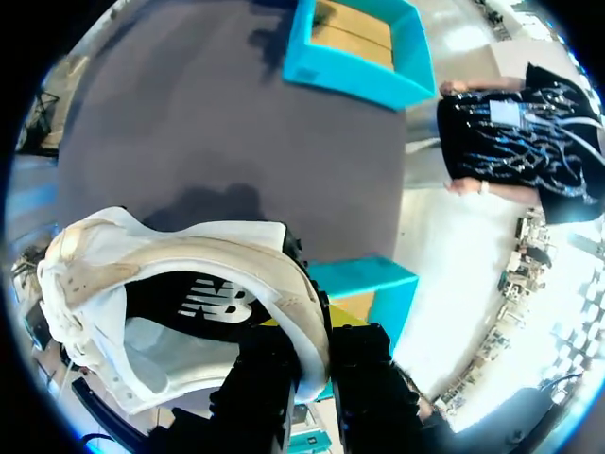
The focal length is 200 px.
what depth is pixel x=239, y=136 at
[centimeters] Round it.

Approximately 33 centimeters.

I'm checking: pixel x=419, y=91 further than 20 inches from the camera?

No.

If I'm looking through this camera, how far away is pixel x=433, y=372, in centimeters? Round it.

Approximately 334 centimeters.

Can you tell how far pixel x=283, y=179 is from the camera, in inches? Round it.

Approximately 15 inches.

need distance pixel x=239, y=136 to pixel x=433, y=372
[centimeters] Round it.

Approximately 557 centimeters.

